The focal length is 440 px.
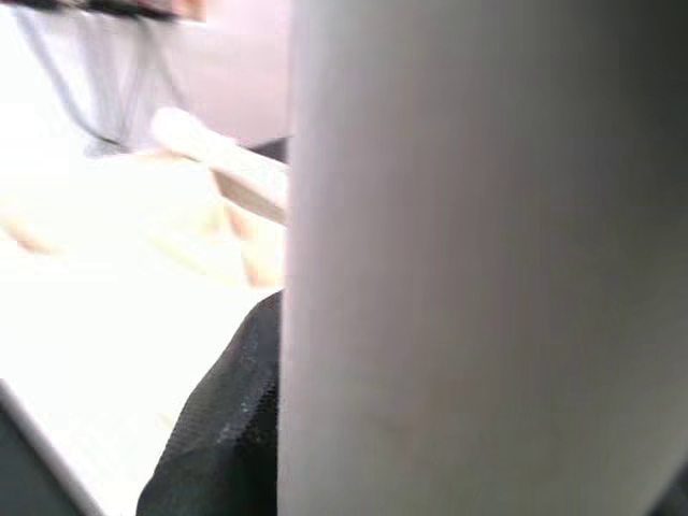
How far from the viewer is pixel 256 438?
0.06m

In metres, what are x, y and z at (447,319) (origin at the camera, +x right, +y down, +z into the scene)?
(0.012, 0.008, 0.052)

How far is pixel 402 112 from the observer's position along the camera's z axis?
0.05m

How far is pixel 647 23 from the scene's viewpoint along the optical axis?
0.04m

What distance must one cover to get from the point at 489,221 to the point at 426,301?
1.2 centimetres

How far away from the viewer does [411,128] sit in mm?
47

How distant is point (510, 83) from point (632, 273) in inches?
0.99

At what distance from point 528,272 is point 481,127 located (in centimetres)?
1.7

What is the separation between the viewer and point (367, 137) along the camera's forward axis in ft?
0.16

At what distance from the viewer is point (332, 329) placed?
0.181ft

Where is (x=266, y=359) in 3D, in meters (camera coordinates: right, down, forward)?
(-0.012, 0.016, 0.065)

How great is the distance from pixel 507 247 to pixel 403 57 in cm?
2.3

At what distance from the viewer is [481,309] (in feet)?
0.17

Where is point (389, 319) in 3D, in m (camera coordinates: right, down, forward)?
(0.005, 0.008, 0.053)

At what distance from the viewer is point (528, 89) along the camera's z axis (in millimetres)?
44

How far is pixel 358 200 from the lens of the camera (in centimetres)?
5.0

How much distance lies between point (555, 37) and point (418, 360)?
0.04 metres

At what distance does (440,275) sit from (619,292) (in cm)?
2.0
